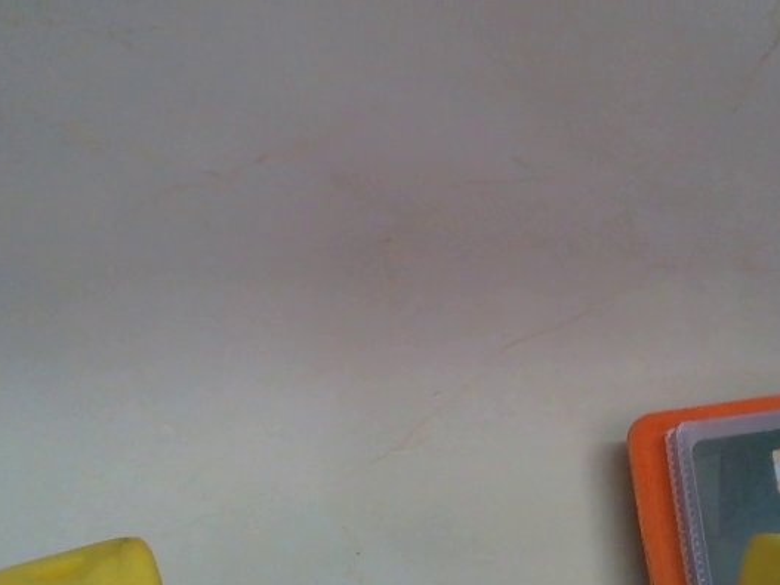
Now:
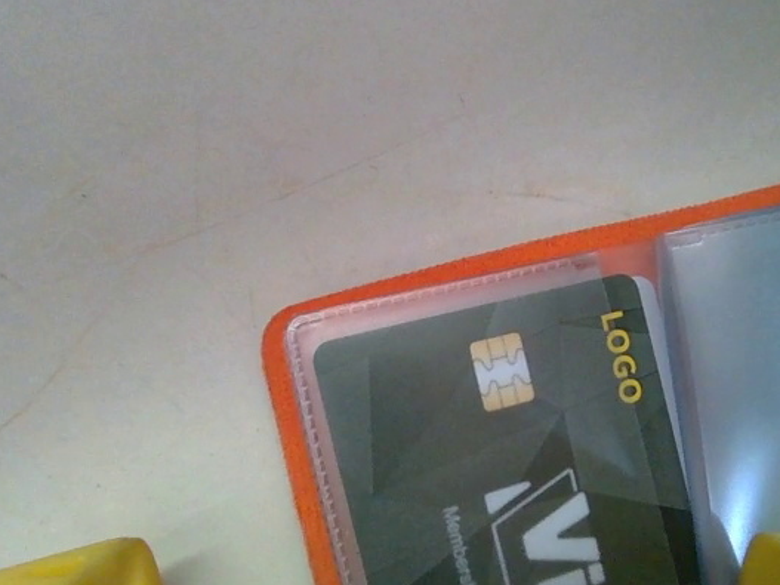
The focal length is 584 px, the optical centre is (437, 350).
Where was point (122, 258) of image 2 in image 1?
[641, 264]
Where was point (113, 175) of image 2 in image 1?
[650, 215]
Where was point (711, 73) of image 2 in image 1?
out of view
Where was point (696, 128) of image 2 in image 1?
out of view
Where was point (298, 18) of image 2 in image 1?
[777, 175]
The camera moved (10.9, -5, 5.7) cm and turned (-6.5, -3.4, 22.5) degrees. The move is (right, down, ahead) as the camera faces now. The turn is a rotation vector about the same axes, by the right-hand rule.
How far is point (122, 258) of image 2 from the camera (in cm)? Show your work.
Same point in image 1: (641, 264)
Lens distortion: small
Without the rotation = (641, 264) rotated by (6.5, 3.4, -22.5) degrees = (622, 111)
Parallax in x = 622 − 122 = 500 px
Pixels from centre = 622 − 437 = 185 px
Depth = (focal length × move right − pixels from centre × move ahead) ÷ parallax = (584 × 10.9 − 185 × 5.7) ÷ 500 = (6365.6 − 1054.5) ÷ 500 = 5311.1 ÷ 500 = 10.6 cm
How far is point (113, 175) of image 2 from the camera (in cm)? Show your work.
Same point in image 1: (650, 215)
Lens distortion: small
Without the rotation = (650, 215) rotated by (6.5, 3.4, -22.5) degrees = (613, 57)
Parallax in x = 613 − 113 = 500 px
Pixels from centre = 613 − 437 = 176 px
Depth = (focal length × move right − pixels from centre × move ahead) ÷ parallax = (584 × 10.9 − 176 × 5.7) ÷ 500 = (6365.6 − 1003.2) ÷ 500 = 5362.4 ÷ 500 = 10.7 cm
